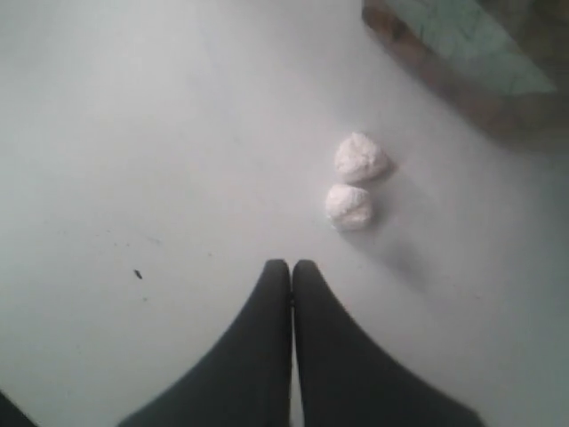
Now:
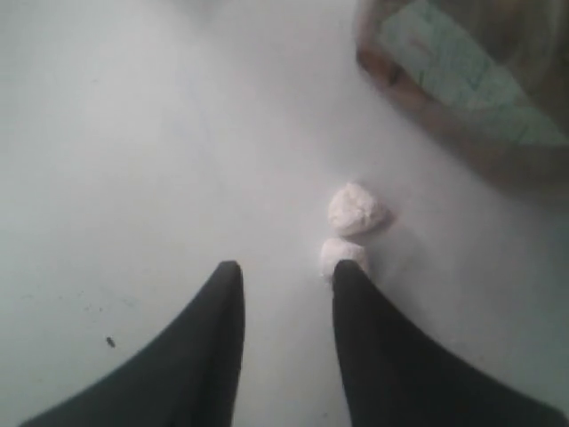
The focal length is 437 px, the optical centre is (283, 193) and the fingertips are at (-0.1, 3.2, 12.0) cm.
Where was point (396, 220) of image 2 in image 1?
[398, 168]
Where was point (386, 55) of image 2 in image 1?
[389, 11]
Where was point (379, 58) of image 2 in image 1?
[383, 14]
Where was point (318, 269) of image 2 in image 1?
[325, 212]
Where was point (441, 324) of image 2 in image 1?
[438, 265]
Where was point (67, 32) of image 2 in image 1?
out of view
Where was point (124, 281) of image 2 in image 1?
[150, 221]
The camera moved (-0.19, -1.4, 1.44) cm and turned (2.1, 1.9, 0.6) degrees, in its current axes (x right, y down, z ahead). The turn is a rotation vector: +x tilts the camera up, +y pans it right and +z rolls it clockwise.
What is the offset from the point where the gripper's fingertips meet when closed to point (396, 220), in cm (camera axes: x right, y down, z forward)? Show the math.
Match in image 1: (398, 168)
Lens distortion: small
Without the rotation = (398, 168) rotated by (-2.1, -1.9, -0.6) degrees = (382, 183)
Disparity in y = 183 − 220 = -37 px
Pixels from centre = 183 − 193 = -10 px
Depth = (focal length × move down − pixels from centre × move ahead) / disparity = (437 × (-1.4) − (-10) × 1.44) / (-37) = (-611.8 − (-14.4)) / (-37) = -597.4 / (-37) = 16.1 cm
Right of the camera = (x − centre x) × depth / focal length = (396 − 283) × 16.1 / 437 = 4.2 cm
Down from the camera = (y − centre y) × depth / focal length = (220 − 193) × 16.1 / 437 = 1.0 cm
Offset = (right, down, depth) − fingertips = (4.2, 1.0, 16.1) − (-0.1, 3.2, 12.0) = (4.3, -2.2, 4.1) cm
Between the fingers? no
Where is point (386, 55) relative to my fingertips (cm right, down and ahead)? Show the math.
Match in image 1: (389, 11)
Lens distortion: small
Without the rotation = (389, 11) rotated by (-2.1, -1.9, -0.6) degrees = (371, 30)
Disparity in y = 30 − 55 = -25 px
Pixels from centre = 30 − 193 = -163 px
Depth = (focal length × move down − pixels from centre × move ahead) / disparity = (437 × (-1.4) − (-163) × 1.44) / (-25) = (-611.8 − (-234.72)) / (-25) = -377.08 / (-25) = 15.1 cm
Right of the camera = (x − centre x) × depth / focal length = (386 − 283) × 15.1 / 437 = 3.6 cm
Down from the camera = (y − centre y) × depth / focal length = (55 − 193) × 15.1 / 437 = -4.8 cm
Offset = (right, down, depth) − fingertips = (3.6, -4.8, 15.1) − (-0.1, 3.2, 12.0) = (3.7, -8.0, 3.1) cm
Between the fingers? no
